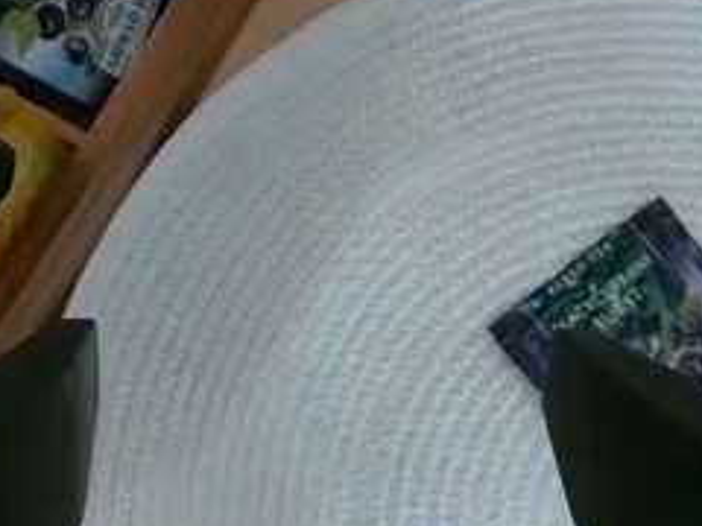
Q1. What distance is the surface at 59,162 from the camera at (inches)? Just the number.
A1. 9.8

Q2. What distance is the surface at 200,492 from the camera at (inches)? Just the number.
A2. 10.9

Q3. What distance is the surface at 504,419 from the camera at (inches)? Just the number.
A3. 11.2

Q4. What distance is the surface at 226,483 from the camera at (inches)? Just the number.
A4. 10.9

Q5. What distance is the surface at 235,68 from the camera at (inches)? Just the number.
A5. 11.9

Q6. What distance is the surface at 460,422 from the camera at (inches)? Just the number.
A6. 11.1

